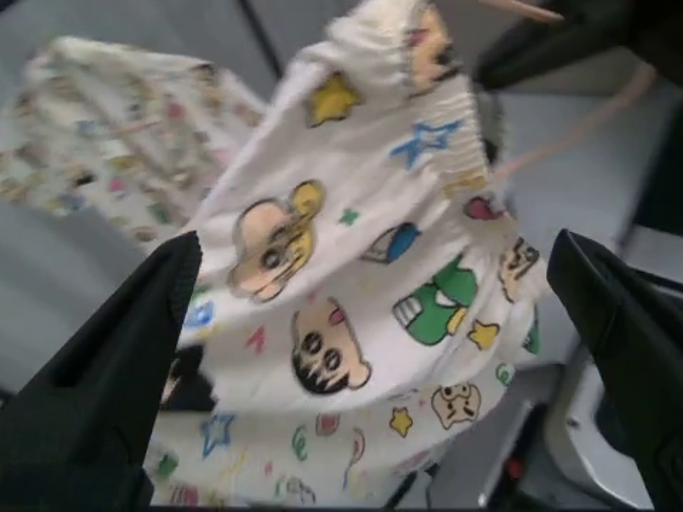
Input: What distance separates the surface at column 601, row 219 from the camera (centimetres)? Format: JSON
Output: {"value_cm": 133.1}
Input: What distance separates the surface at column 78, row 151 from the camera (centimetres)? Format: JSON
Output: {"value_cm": 70.4}
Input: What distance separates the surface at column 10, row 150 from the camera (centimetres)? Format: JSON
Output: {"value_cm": 70.7}
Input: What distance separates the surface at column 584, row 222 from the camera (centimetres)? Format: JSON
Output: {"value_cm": 134.0}
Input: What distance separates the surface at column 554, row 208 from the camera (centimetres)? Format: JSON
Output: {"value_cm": 139.8}
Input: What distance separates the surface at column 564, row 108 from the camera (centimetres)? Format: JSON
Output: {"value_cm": 162.6}
